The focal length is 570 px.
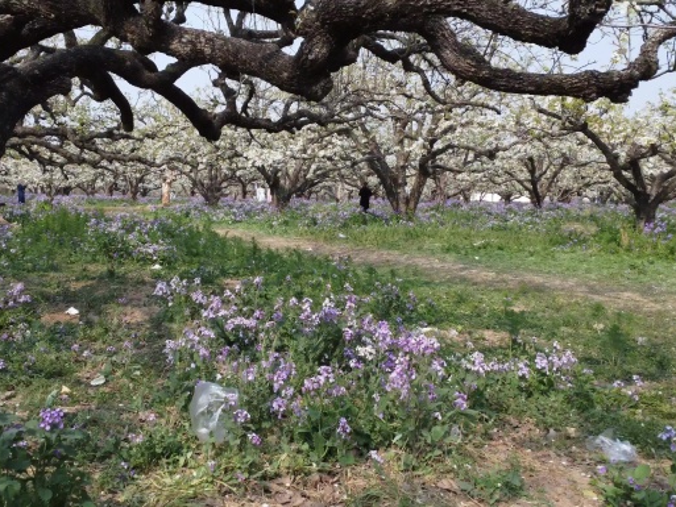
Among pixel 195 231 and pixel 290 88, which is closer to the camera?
pixel 290 88

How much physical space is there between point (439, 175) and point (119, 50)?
25.0 m

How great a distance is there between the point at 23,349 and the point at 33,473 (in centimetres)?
257

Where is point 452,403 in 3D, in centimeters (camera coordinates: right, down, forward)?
(82, 108, 418)

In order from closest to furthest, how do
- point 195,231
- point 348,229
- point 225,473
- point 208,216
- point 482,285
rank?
point 225,473 < point 482,285 < point 195,231 < point 348,229 < point 208,216

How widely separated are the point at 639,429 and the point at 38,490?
4116mm

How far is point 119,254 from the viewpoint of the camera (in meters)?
9.53

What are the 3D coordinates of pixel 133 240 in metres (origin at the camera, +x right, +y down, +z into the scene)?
(-3.63, -0.23, 9.94)

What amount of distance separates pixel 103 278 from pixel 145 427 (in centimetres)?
470

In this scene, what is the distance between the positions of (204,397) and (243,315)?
2037mm

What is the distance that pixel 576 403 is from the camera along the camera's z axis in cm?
477

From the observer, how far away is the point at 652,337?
24.5ft

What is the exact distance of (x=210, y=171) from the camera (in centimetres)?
3150

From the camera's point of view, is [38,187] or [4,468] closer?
[4,468]

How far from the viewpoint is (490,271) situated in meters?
11.7

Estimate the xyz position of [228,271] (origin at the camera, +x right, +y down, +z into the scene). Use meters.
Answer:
(-1.77, 0.30, 9.14)

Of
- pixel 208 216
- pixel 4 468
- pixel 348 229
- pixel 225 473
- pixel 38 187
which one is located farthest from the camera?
pixel 38 187

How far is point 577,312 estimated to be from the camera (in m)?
8.41

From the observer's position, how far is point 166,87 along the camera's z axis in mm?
7528

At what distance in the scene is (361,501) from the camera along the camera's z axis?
343 centimetres

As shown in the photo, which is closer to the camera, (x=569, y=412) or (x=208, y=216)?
(x=569, y=412)

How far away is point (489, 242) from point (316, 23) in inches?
446

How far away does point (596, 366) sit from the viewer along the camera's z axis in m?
5.98
